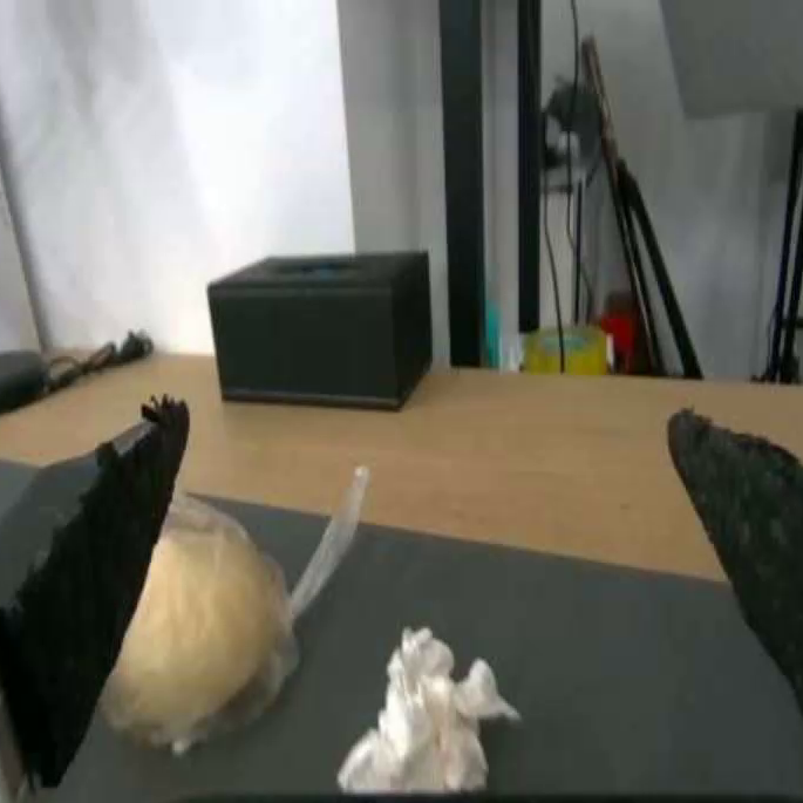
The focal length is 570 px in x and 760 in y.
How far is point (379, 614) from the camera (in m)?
0.321
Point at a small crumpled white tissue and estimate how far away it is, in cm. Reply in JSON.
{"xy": [427, 720], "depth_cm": 21.4}
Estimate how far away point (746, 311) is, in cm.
243.1
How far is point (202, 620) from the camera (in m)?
0.252
